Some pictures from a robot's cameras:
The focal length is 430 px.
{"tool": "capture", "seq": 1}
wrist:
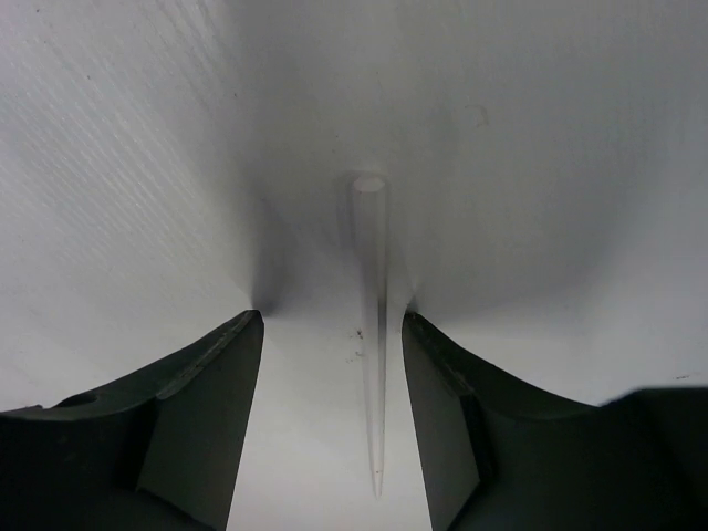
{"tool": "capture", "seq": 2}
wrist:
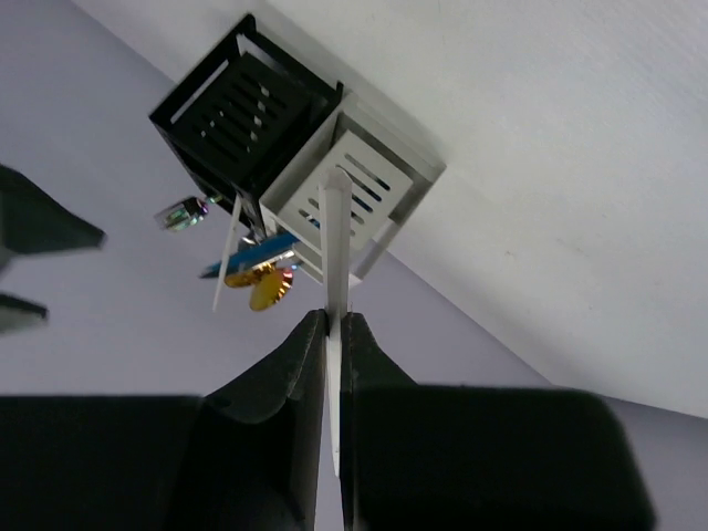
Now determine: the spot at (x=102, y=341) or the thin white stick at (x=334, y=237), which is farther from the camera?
the spot at (x=102, y=341)

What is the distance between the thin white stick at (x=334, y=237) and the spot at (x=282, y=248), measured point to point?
324 millimetres

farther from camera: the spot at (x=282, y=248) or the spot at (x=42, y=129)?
the spot at (x=42, y=129)

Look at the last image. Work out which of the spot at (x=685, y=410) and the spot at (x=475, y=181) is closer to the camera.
the spot at (x=475, y=181)

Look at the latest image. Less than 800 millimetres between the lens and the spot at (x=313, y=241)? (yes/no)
yes

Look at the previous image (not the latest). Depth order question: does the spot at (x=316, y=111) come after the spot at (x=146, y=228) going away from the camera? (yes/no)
no

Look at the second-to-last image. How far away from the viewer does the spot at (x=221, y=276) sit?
142 millimetres

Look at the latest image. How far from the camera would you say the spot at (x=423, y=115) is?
339 millimetres

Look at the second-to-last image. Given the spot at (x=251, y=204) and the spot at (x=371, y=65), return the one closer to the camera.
the spot at (x=371, y=65)

